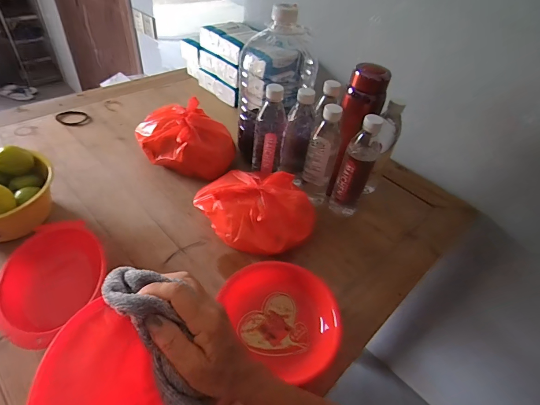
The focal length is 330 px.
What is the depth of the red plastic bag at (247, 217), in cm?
63.6
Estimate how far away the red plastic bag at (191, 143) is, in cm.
74.2
